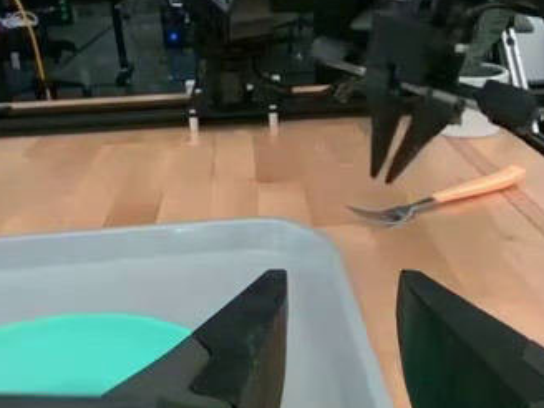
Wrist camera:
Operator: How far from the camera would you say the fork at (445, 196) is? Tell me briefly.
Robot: Depth: 51.8cm.
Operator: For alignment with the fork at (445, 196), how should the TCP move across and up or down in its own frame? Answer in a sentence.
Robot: Go 13.7cm right and 11.7cm down.
